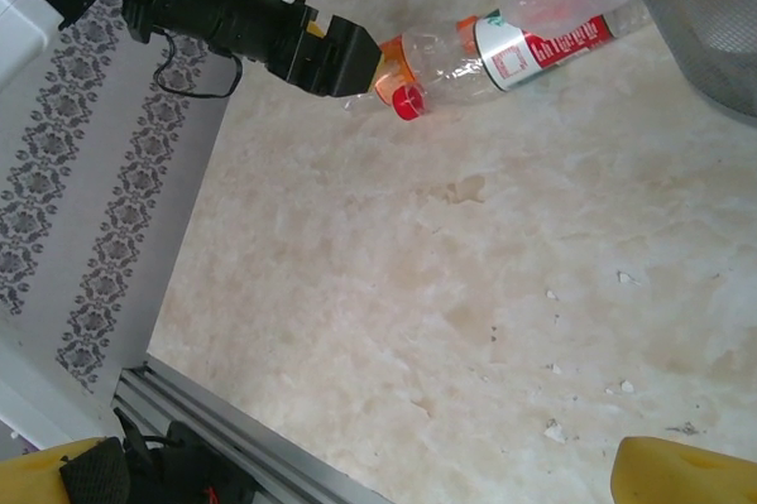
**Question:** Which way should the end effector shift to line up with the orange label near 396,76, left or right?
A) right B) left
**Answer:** A

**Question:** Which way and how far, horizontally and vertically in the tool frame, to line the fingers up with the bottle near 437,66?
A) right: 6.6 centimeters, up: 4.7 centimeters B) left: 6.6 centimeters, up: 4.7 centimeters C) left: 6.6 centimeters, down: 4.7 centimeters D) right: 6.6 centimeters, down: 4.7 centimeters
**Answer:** A

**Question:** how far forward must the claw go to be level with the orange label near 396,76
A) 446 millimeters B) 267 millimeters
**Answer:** A

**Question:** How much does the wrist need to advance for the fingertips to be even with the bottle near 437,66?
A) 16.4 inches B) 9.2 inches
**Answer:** A

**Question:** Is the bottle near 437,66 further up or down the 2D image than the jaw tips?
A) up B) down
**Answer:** A

